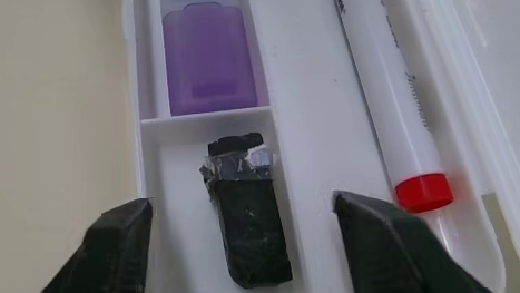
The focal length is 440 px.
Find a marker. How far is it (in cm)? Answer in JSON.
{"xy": [420, 182], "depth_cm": 12.4}
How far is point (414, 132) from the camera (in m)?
0.130
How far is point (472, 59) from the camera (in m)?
0.134
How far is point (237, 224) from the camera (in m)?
0.118
